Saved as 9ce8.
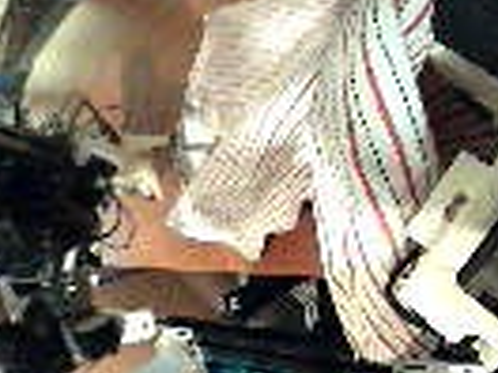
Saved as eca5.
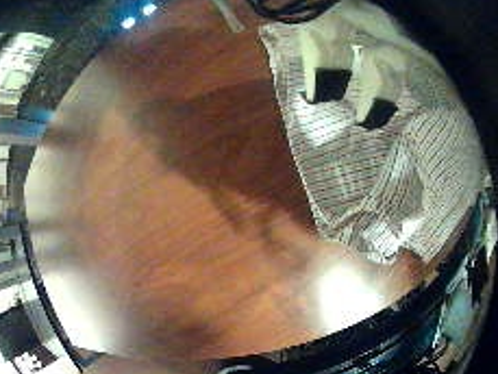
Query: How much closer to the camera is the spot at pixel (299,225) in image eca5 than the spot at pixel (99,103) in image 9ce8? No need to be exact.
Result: 39 cm
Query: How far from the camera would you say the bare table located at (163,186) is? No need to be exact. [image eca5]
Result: 15 cm
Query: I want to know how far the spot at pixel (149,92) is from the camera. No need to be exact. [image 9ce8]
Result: 43 cm
